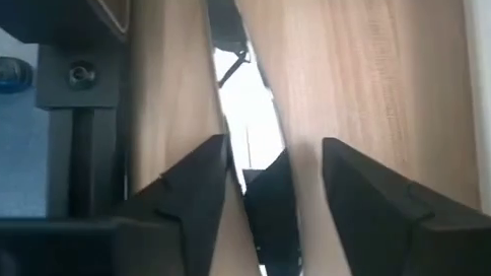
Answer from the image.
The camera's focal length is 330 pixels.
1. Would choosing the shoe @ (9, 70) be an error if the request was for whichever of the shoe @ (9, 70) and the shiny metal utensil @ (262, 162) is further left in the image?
no
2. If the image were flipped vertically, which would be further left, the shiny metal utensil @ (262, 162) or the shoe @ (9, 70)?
the shoe
